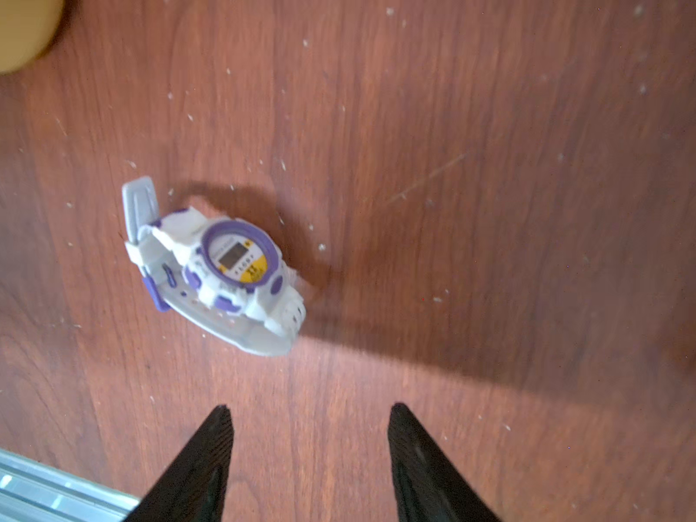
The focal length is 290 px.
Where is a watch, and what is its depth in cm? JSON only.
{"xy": [215, 270], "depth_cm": 8.7}
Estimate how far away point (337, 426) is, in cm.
13.2
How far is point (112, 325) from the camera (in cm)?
14.4
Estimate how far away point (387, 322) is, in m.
0.111
